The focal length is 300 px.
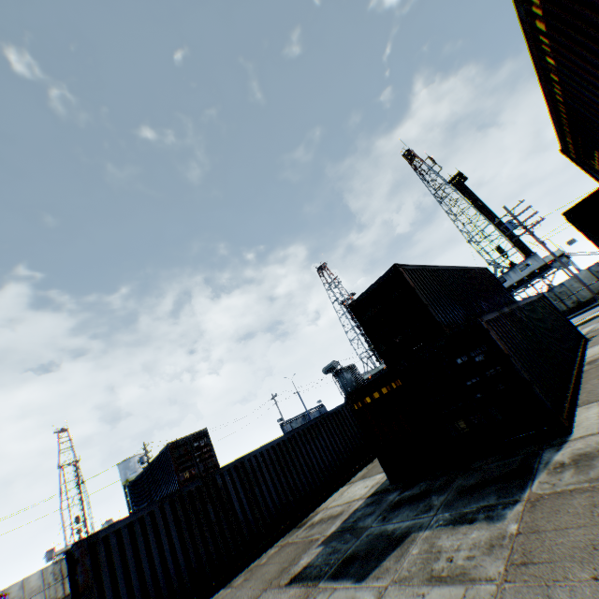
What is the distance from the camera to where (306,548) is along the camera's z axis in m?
8.23

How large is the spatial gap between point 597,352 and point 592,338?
409 cm

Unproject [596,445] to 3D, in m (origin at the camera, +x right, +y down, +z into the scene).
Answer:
(5.36, 2.64, 5.40)

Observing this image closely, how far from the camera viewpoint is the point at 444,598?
390 cm

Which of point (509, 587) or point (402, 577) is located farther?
point (402, 577)

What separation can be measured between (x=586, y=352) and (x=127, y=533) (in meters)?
17.9

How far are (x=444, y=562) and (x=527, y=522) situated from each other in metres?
1.38

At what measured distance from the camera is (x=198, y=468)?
60.6 feet

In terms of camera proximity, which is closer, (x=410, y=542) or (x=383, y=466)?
(x=410, y=542)

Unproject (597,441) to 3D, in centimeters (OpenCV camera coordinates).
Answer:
(551, 262, 553)

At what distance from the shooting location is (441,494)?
22.8 feet

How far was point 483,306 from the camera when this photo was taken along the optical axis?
539 inches

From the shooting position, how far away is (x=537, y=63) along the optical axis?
508 cm

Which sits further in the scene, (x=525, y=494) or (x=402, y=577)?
(x=525, y=494)

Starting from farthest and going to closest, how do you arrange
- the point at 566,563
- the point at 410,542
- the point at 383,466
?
the point at 383,466
the point at 410,542
the point at 566,563

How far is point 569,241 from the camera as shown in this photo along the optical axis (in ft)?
115

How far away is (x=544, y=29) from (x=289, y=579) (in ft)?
36.5

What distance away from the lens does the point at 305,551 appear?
26.5ft

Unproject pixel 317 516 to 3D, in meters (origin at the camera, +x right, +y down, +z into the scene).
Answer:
(0.65, 7.75, 10.72)

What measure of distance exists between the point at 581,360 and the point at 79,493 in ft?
350

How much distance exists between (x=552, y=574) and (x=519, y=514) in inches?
58.5

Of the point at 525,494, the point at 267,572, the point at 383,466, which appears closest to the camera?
the point at 525,494

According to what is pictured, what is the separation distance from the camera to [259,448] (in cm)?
1203
